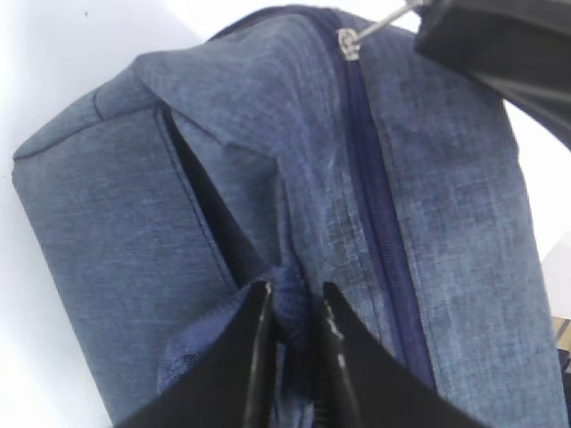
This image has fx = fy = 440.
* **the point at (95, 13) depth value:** 26 centimetres.
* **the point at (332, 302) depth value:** 10 centimetres.
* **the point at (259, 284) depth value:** 11 centimetres.
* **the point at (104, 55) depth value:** 26 centimetres.
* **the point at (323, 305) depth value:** 10 centimetres.
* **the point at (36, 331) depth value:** 24 centimetres.
